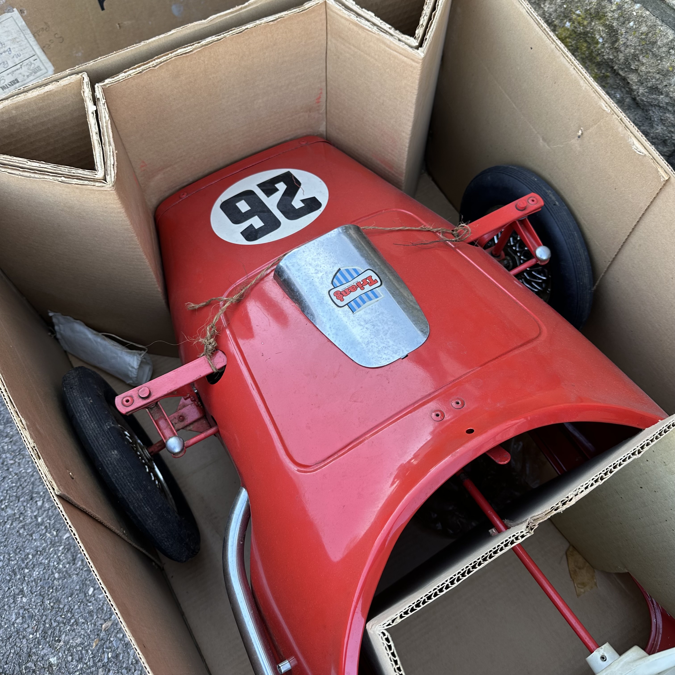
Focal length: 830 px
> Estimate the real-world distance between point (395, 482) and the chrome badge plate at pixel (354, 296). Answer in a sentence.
The chrome badge plate at pixel (354, 296) lies at a distance from point (395, 482) of about 21.1 centimeters.
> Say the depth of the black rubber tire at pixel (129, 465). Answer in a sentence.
The black rubber tire at pixel (129, 465) appears at a camera distance of 92.3 centimeters.
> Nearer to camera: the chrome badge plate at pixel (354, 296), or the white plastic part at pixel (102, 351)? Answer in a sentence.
For the chrome badge plate at pixel (354, 296) versus the white plastic part at pixel (102, 351), closer to the camera is the chrome badge plate.
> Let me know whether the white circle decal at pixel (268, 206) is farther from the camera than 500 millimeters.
Yep.
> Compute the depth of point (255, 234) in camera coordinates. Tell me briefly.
The distance from the camera to point (255, 234) is 100.8 centimeters.
